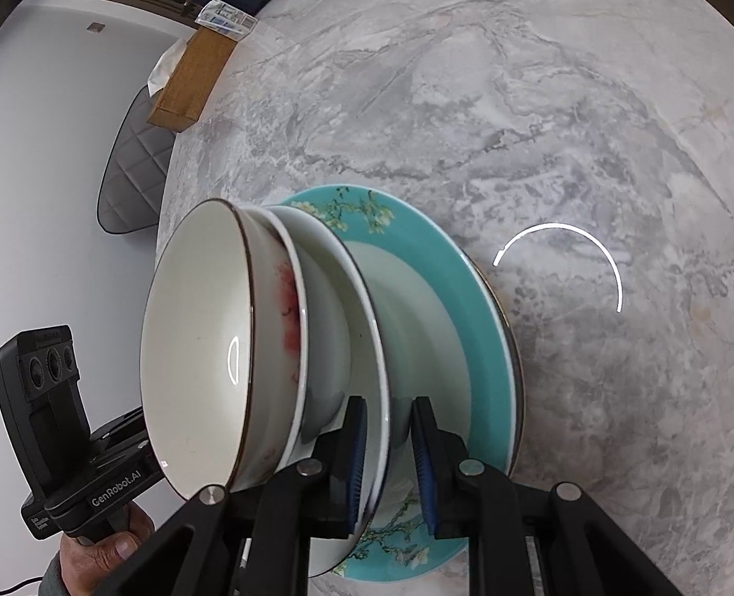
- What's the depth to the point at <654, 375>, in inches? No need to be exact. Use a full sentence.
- The point at <654, 375> sits 4 inches from the camera.
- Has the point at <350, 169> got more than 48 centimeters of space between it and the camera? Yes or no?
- no
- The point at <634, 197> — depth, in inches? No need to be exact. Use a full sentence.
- Relative to the camera, the point at <634, 197> sits at a depth of 4 inches.
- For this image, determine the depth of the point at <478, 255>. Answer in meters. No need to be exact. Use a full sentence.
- The point at <478, 255> is at a depth of 0.15 meters.
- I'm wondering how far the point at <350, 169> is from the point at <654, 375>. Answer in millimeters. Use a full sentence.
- The distance separating the point at <654, 375> and the point at <350, 169> is roughly 214 millimeters.
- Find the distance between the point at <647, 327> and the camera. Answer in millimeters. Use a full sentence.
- Seen from the camera, the point at <647, 327> lies at a depth of 98 millimeters.
